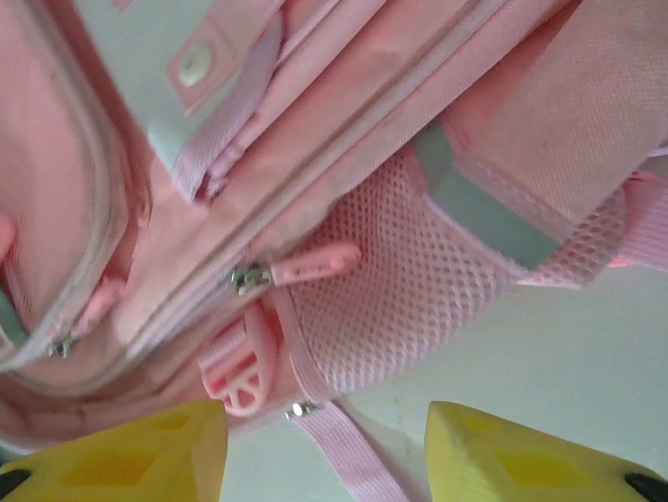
Please estimate how far the loose pink strap located at (358,469) lies from point (539,100). I need it in centimeters. Answer in JSON. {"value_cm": 18.2}
Estimate the camera's range to the loose pink strap located at (358,469). I need it in centimeters. Answer in JSON. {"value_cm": 22.0}
Can you tell how far point (67,195) is from the camera (centimeters)? Answer in JSON. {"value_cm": 16.9}
i need the depth for point (211,117)
I need it in centimeters. Answer in JSON. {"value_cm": 14.1}
Depth estimate for point (277,318), please. I need it in centimeters. Answer in JSON. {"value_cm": 16.6}
In this picture, how far from the camera is point (124,131) (centimeters)? Answer in JSON. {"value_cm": 16.8}
